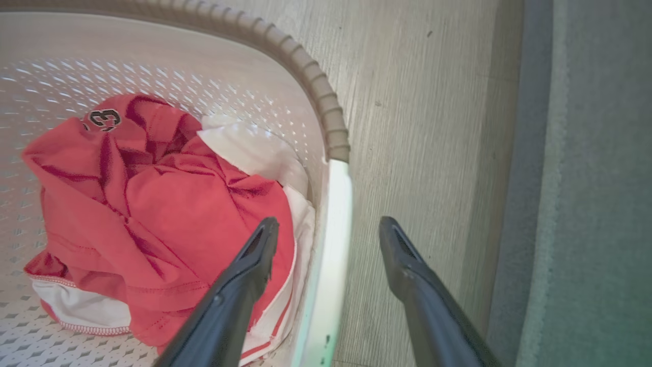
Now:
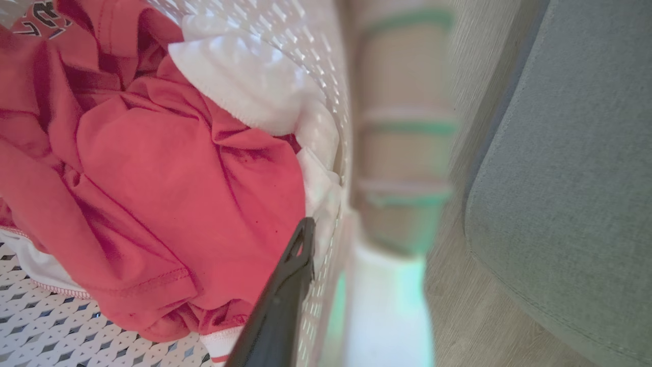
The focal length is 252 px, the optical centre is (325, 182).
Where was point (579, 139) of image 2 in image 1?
out of view
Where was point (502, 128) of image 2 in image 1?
[545, 281]
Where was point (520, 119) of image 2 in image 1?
[582, 267]
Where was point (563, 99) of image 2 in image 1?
out of view
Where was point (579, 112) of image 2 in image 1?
out of view
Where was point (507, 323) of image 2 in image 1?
out of view
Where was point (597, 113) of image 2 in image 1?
out of view
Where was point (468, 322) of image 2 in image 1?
out of view
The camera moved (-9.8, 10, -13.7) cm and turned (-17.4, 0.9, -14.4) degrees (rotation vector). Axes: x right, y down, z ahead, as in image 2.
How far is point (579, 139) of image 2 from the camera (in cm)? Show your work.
Match in image 1: out of view, so can't triangulate
Estimated depth ≈ 19.3 cm
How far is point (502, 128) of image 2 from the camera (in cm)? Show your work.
Match in image 1: (545, 281)
Lens distortion: small
With the camera's turn undone = (545, 281) rotated by (17.4, -0.9, 14.4) degrees = (499, 244)
Shift in y = 244 - 128 = 116 px
Pixels from centre = 244 - 182 = 62 px
Depth = (focal length * move down - pixels from centre * move ahead) / shift = (252 * 10 - 62 * (-13.7)) / 116 = (2520 - (-849.4)) / 116 = 3369.4 / 116 = 29.0 cm
